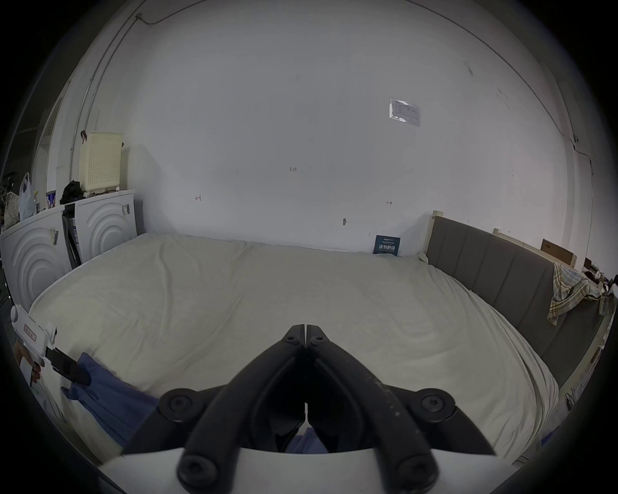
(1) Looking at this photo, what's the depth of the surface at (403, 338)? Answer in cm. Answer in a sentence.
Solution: Along the camera's viewing axis, the surface at (403, 338) is 41.4 centimetres out.
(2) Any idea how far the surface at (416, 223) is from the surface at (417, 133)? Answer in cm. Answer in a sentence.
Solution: The distance from the surface at (416, 223) to the surface at (417, 133) is 60.9 centimetres.
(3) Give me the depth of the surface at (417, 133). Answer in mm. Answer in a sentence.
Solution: Relative to the camera, the surface at (417, 133) sits at a depth of 898 millimetres.
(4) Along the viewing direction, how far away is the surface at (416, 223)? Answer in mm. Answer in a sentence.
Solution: The surface at (416, 223) appears at a camera distance of 1082 millimetres.
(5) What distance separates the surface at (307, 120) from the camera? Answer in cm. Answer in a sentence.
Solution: Relative to the camera, the surface at (307, 120) sits at a depth of 90.9 centimetres.
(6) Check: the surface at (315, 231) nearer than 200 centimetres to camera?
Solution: yes
